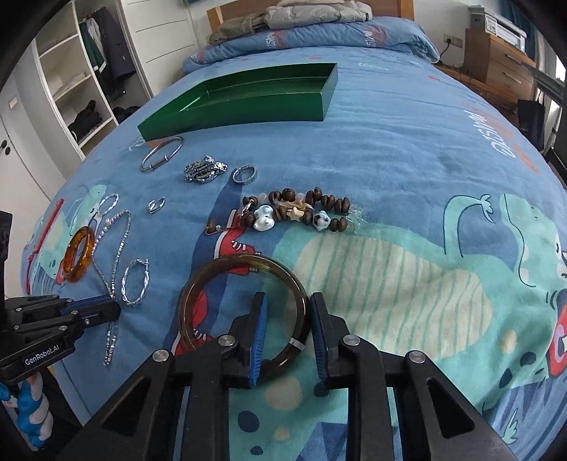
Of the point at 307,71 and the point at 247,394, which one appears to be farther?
the point at 307,71

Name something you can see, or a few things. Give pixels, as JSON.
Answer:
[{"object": "dark amber bangle", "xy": [212, 273]}, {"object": "brown bead bracelet", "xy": [293, 209]}]

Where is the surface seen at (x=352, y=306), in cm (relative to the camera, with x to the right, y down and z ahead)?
(3.3, 3.4, 10.7)

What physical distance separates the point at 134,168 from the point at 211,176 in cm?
17.5

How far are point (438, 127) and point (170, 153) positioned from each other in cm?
33.7

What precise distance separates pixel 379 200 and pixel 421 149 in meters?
0.092

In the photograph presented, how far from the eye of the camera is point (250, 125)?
228 millimetres

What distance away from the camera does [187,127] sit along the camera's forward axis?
0.254m

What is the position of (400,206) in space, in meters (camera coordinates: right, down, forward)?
(0.076, -0.024, 0.133)

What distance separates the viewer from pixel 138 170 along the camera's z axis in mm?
237

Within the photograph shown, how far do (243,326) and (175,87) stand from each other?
3.314 ft

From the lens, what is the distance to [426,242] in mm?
116

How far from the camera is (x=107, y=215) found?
203mm

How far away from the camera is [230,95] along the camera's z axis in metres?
0.337

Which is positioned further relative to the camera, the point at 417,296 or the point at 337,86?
the point at 337,86

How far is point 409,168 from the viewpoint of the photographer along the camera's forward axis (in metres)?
0.154

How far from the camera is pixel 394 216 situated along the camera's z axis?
13.0 centimetres

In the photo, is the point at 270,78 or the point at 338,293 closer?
the point at 338,293
